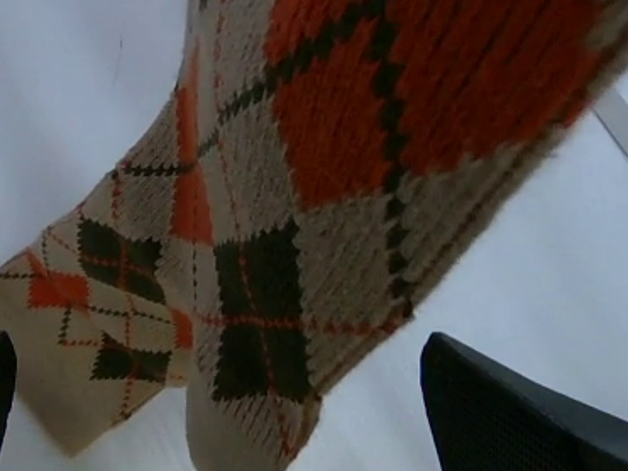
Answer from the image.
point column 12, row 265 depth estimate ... 246 mm
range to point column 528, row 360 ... 346 mm
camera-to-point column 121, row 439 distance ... 251 mm
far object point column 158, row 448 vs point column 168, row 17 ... Point column 168, row 17
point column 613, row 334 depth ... 375 mm
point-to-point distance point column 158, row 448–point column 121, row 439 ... 15 mm
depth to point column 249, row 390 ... 124 mm
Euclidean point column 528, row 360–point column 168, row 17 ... 249 mm
